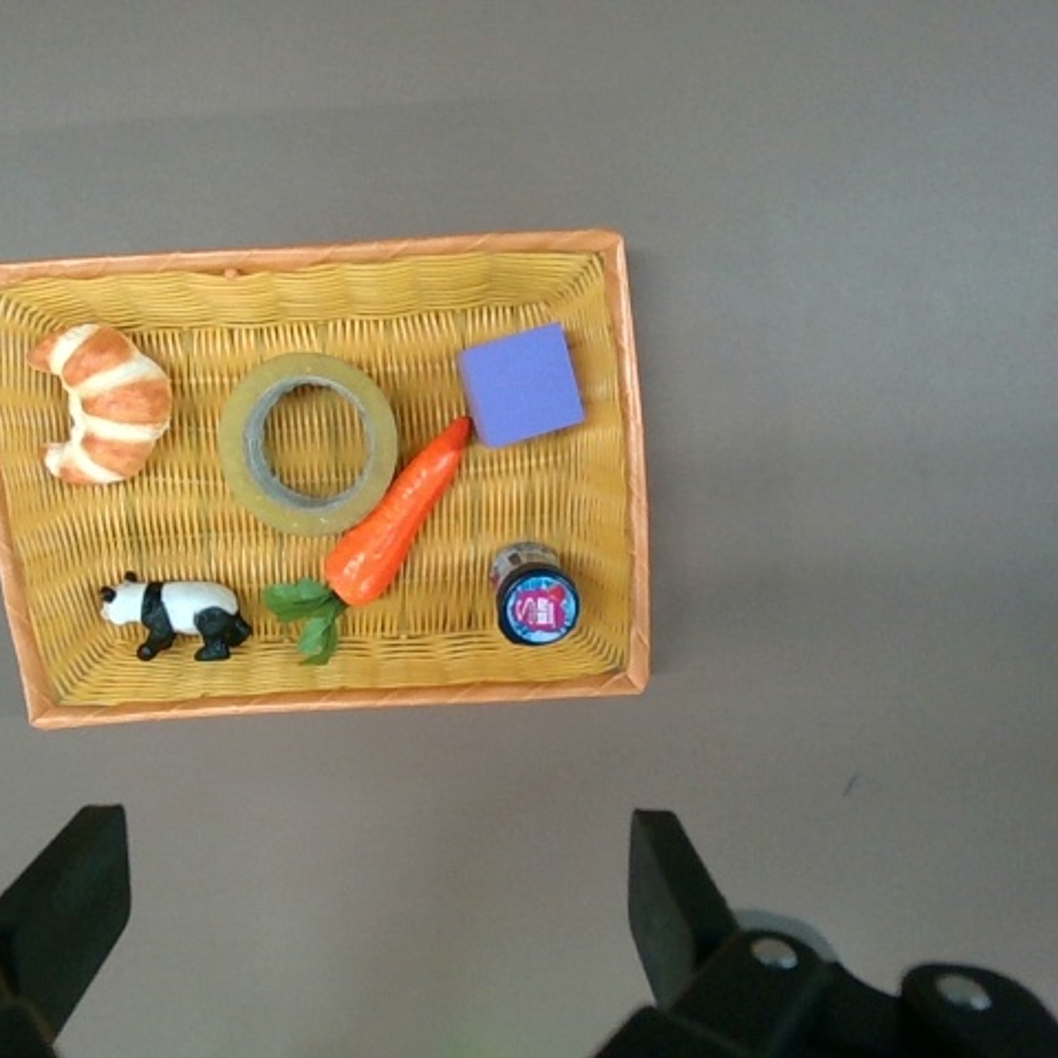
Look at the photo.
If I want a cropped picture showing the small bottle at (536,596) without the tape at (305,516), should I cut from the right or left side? left
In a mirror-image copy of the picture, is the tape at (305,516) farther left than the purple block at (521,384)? no
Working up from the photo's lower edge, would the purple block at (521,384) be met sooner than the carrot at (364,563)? no
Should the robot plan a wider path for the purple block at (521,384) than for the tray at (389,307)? no
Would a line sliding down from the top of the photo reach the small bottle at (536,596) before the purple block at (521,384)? no
